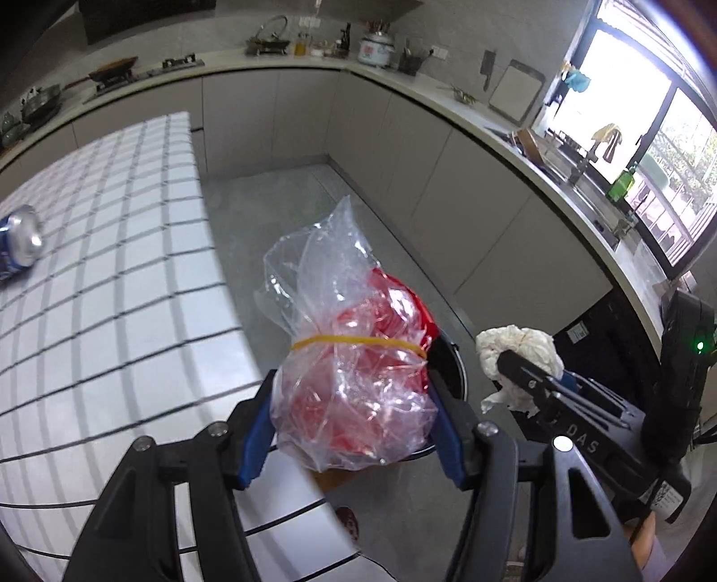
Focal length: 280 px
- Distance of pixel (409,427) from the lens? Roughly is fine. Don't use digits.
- eight centimetres
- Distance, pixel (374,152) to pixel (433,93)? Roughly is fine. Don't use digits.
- fifty centimetres
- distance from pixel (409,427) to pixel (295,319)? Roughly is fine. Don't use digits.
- six centimetres
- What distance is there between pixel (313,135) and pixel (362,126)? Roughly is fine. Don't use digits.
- forty-two centimetres
